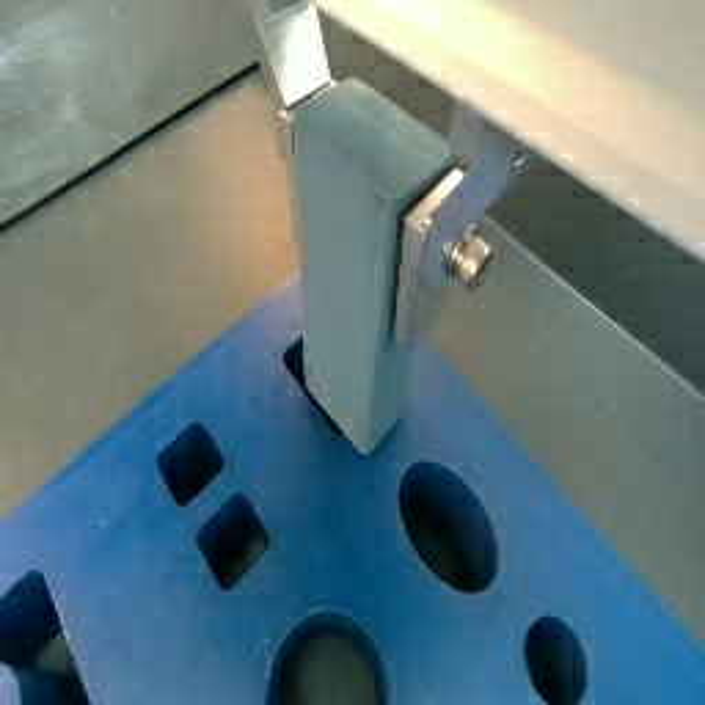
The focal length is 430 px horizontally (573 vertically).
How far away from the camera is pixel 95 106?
327 mm

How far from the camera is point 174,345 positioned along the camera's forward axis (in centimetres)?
26.6

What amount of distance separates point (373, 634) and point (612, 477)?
0.532 feet

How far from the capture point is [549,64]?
0.224 feet

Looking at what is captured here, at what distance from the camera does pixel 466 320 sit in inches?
11.01

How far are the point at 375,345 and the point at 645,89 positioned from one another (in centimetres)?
8.9

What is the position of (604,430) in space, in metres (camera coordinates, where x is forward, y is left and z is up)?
(0.249, -0.152, -0.034)

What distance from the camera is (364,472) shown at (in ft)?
0.60

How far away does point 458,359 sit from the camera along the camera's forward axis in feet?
0.88

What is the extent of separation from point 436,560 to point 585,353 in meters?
0.14

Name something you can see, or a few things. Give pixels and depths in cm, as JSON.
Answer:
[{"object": "upright block", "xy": [353, 279], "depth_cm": 13.1}, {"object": "board", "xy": [166, 593], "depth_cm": 16.1}]

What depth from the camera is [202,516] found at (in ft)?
0.57

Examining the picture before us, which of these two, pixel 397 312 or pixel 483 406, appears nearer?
pixel 397 312

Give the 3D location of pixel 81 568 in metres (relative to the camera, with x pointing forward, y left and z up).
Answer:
(0.164, 0.101, -0.063)

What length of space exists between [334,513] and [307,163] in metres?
0.10

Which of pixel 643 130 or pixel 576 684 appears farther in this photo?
pixel 576 684

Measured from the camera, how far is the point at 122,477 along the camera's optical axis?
7.06 inches

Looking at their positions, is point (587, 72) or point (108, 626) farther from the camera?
point (108, 626)
